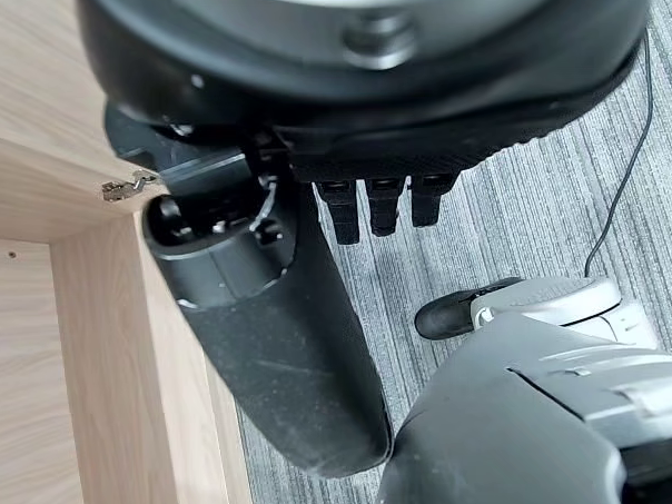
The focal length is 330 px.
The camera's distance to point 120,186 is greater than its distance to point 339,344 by 44.3 cm.
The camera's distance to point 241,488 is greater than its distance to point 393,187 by 49.6 cm.
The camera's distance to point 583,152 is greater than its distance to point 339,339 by 46.1 cm.
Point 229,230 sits 6.3 cm from the camera.
